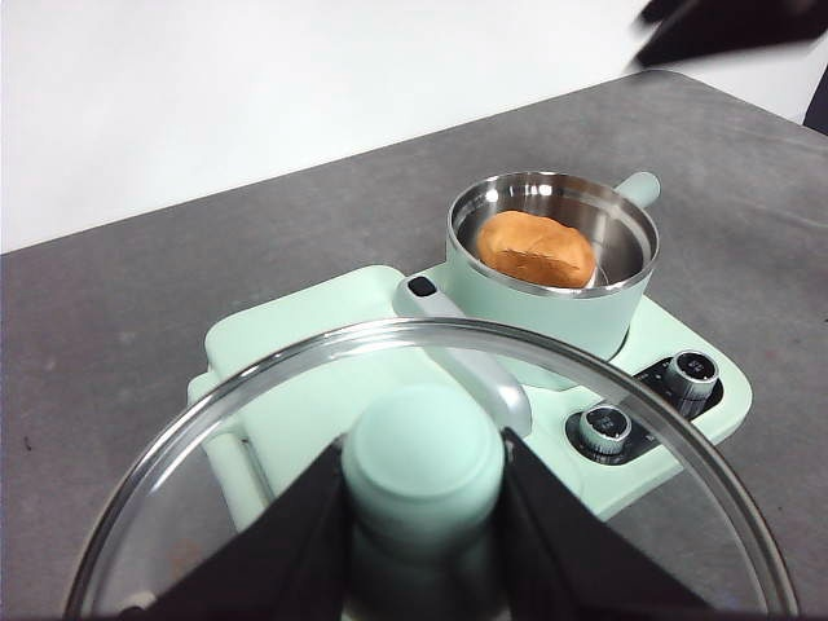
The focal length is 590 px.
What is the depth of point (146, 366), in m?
0.524
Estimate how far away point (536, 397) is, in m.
0.435
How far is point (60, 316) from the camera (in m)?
0.567
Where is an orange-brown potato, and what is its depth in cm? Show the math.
Location: (537, 250)
Edges: (478, 235), (595, 263)
Apparent size = sqrt((595 - 478)^2 + (263 - 235)^2) = 120 px
Real size: about 9.0 cm
Depth = focal length * real size / apparent size = 590 * 9.0 / 120 = 44.2 cm
